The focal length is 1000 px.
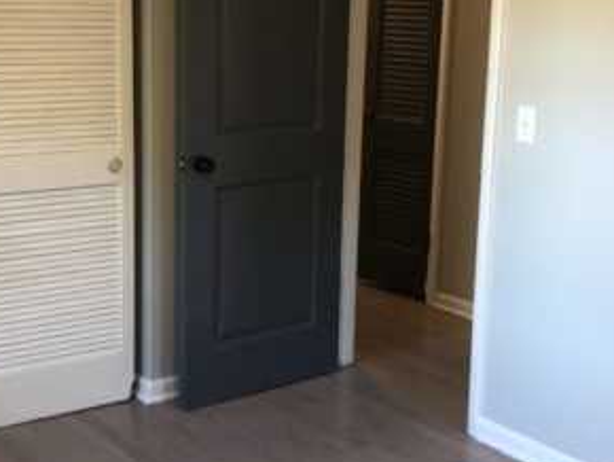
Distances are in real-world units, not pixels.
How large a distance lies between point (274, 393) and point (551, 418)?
3.60 ft

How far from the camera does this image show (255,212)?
3781 millimetres

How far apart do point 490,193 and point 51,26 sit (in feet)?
5.24

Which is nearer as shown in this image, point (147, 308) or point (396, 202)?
point (147, 308)

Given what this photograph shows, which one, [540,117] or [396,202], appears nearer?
[540,117]

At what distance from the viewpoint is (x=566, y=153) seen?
10.5 ft

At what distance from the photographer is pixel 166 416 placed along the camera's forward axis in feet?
12.1

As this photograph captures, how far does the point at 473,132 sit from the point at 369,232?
33.2 inches

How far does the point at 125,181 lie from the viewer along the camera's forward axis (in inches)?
143

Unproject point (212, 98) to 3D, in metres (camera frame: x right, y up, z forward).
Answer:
(-0.34, 0.47, 3.55)

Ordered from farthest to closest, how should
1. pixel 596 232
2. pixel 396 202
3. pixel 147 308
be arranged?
pixel 396 202 → pixel 147 308 → pixel 596 232

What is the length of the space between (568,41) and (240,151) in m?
1.22

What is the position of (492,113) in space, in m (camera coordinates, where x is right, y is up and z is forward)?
(0.62, 0.40, 3.39)

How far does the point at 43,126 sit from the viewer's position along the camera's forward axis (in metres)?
3.40

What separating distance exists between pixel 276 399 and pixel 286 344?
0.22 m

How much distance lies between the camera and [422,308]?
5.16m

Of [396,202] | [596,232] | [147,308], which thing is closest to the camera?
[596,232]

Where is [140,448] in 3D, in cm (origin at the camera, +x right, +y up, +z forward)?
(-57, -74, 343)

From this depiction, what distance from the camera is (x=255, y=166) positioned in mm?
3726

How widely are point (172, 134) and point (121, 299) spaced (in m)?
0.65

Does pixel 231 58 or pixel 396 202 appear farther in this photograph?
pixel 396 202

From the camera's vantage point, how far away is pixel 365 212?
544 cm

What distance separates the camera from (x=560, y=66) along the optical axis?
3180 millimetres
